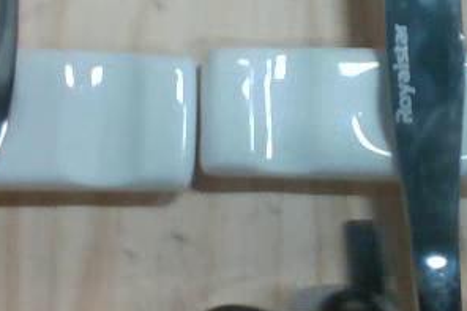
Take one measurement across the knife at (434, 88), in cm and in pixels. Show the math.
True span ≈ 2.1 cm
Endpoints: (386, 91), (465, 87)
Apparent span = sqrt((465 - 386)^2 + (91 - 87)^2) = 79 px
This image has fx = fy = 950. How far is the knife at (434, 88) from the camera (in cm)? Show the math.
Depth = focal length * true span / apparent span = 950 * 2.1 / 79 = 25.3 cm
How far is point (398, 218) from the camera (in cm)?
24.6
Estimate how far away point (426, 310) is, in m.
0.23
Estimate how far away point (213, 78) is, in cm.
23.7
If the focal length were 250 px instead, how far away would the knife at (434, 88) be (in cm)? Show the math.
Depth = focal length * true span / apparent span = 250 * 2.1 / 79 = 6.6 cm
